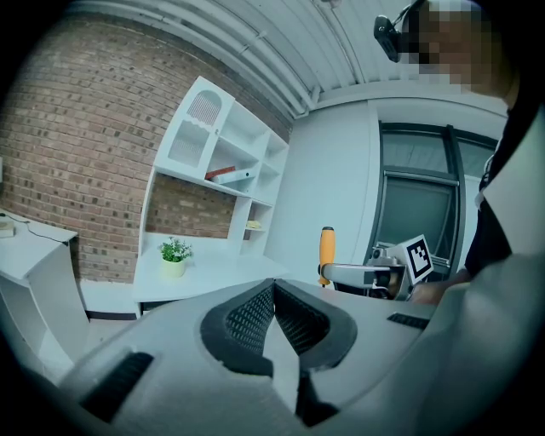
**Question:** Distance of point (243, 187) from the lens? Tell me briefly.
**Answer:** Maybe 108.3 cm.

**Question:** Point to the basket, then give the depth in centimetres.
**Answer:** I don't see any basket in this image.

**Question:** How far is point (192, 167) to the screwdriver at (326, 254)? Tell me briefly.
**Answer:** Around 79.3 cm, point to point.

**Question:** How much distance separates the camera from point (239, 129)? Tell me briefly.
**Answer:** Somewhere near 104.8 cm.

